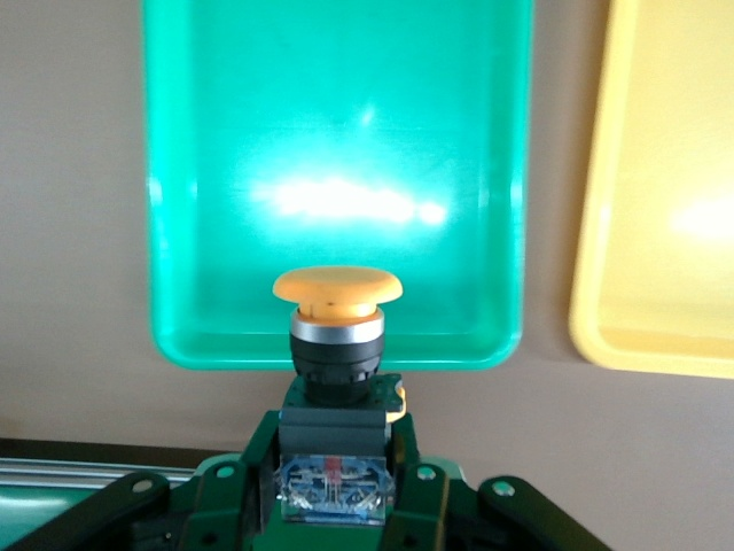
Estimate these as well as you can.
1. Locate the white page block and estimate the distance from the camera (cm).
I can't find the white page block in this picture.
2. Locate a green tray with one point.
340,138
3. Camera-to-yellow tray range?
That's 32.6 cm.
